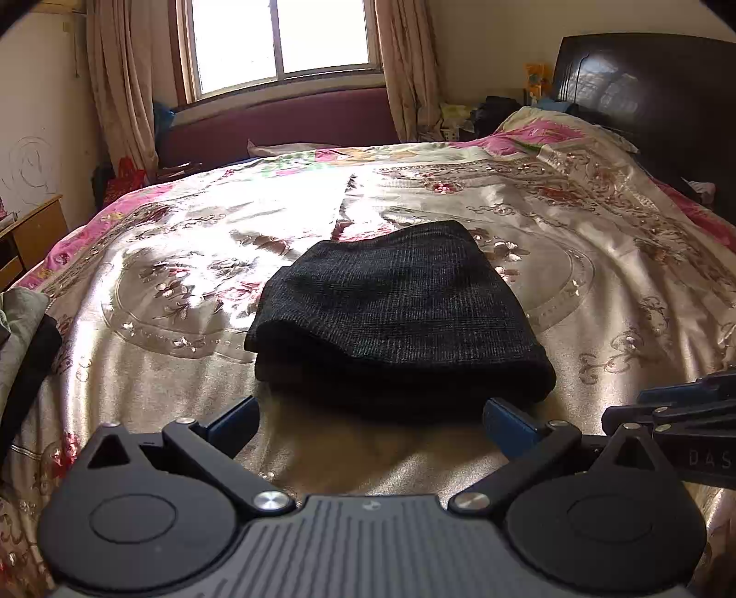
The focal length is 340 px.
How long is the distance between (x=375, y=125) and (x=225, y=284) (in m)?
1.968

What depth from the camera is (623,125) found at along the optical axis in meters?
0.814

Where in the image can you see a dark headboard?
[644, 106]

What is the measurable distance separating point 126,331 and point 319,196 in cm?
45.9

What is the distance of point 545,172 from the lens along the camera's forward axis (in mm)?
725

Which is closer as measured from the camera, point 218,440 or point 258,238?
point 218,440

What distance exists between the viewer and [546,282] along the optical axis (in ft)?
1.151

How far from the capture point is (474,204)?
60.5 centimetres

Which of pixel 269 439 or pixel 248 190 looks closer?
pixel 269 439

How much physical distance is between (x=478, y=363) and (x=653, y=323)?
24.2 centimetres

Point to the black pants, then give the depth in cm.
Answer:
[396, 313], 26.2 cm

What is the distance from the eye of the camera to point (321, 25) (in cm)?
173.2

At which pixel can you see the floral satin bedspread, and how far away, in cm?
(598, 285), 33.1 cm

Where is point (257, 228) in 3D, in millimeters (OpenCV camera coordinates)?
(-189, -147, 541)

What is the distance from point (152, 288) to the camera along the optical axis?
393 mm

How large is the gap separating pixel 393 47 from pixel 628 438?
2.337 m

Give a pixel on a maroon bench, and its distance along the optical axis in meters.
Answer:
(276, 124), 1.882 meters

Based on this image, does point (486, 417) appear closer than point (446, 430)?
Yes

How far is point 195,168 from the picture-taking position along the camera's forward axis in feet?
5.701

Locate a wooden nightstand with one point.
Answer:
[32, 235]

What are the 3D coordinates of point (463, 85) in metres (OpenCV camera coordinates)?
(0.607, -1.517, 1.822)

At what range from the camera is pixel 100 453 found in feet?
0.212
